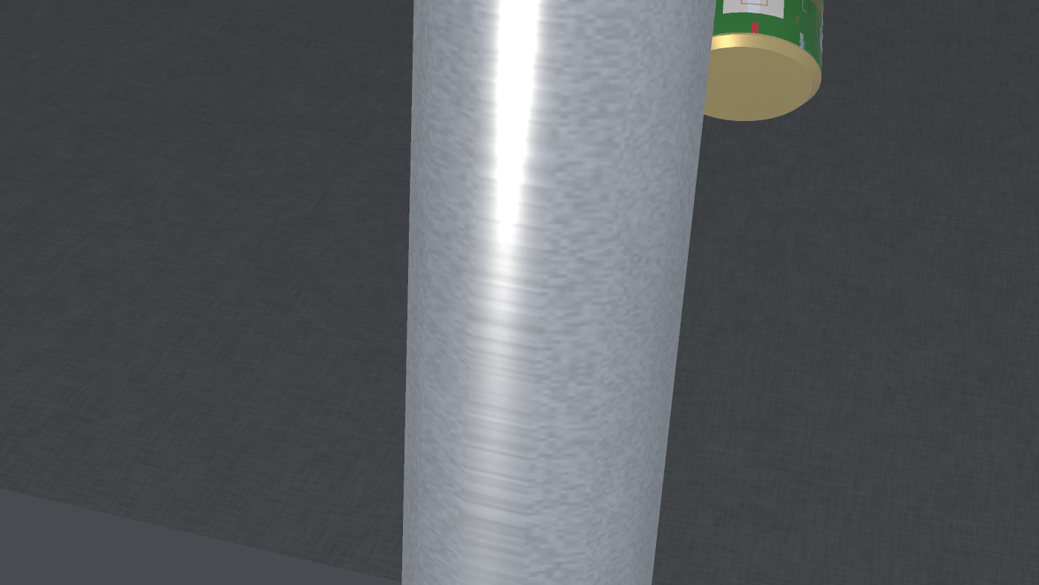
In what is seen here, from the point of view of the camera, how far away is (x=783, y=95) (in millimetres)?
736

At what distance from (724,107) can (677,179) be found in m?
0.514

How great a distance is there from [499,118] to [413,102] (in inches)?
0.92

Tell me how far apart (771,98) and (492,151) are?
1.712ft

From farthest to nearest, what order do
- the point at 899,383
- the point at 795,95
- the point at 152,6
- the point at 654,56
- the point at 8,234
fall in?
1. the point at 152,6
2. the point at 8,234
3. the point at 899,383
4. the point at 795,95
5. the point at 654,56

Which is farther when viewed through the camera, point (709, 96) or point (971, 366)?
point (971, 366)

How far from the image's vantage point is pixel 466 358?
25.5 cm

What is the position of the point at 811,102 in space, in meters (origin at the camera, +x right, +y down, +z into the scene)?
(0.476, -0.309, 2.509)

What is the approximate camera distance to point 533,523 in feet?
0.871

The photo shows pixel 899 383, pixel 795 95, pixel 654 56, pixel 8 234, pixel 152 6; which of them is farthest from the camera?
pixel 152 6

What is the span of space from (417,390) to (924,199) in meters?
2.118

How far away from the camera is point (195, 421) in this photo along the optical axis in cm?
189.3

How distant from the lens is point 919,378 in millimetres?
1967

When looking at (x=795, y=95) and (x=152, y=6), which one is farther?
(x=152, y=6)

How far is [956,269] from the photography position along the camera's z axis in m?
2.153

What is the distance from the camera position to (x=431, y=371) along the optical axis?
0.263 metres

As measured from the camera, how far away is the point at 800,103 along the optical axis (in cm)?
74.1

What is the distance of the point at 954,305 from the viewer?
6.850 ft

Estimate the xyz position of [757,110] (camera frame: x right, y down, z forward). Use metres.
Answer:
(0.116, -0.089, 0.751)

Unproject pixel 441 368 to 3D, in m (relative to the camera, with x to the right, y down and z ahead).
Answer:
(-0.013, 0.013, 0.261)

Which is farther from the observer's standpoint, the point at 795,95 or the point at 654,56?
the point at 795,95

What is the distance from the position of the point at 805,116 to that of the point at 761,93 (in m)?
1.783

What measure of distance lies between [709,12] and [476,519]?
9.5 centimetres
